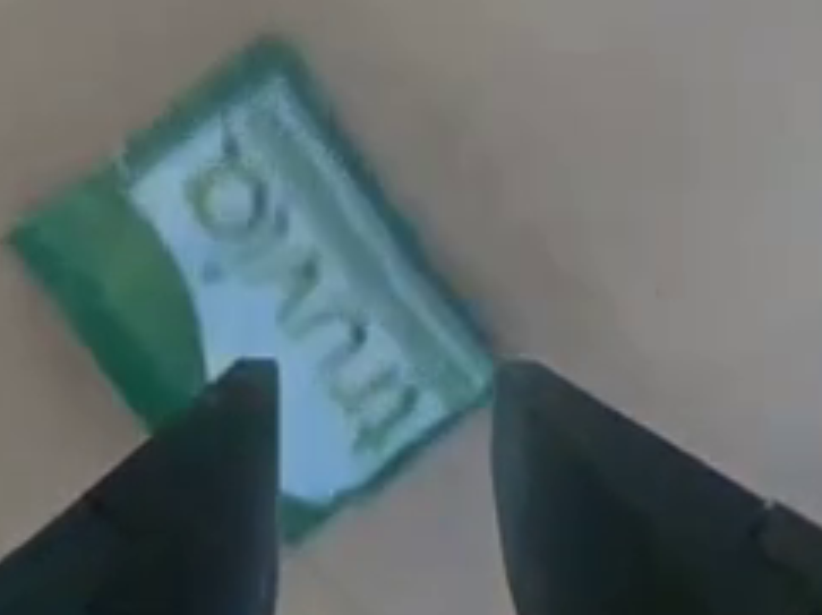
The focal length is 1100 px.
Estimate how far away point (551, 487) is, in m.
0.087
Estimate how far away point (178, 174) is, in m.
0.128
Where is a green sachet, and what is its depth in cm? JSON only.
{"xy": [225, 253], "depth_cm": 13.0}
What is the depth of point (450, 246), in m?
0.134
